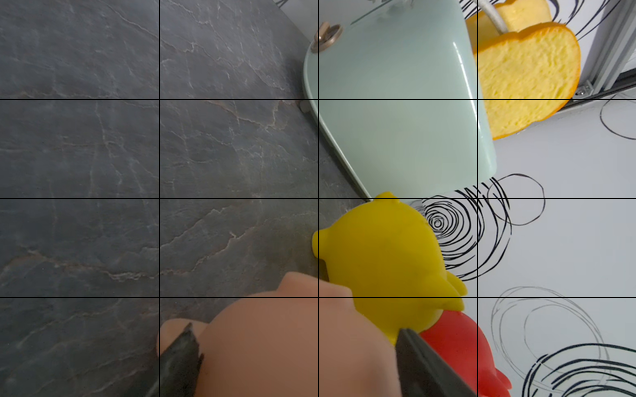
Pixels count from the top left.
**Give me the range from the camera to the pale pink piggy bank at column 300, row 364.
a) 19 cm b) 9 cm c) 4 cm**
b

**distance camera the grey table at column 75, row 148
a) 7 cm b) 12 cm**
b

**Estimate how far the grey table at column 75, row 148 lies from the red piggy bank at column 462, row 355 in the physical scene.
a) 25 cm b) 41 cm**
b

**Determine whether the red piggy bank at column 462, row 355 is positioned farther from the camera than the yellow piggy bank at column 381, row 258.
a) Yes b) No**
a

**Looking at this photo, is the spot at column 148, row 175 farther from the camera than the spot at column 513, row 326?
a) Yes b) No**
b

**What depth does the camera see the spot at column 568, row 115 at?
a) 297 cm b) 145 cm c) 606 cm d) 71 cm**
d

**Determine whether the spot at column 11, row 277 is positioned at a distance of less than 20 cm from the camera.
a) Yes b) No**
a

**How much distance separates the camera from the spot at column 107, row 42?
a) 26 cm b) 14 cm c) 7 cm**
b

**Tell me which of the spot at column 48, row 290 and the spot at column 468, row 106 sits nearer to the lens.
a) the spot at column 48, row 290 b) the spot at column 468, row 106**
a

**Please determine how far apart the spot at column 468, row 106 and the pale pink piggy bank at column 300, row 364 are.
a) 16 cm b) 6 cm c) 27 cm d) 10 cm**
c

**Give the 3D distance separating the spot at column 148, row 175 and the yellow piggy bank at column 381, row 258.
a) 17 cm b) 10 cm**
a

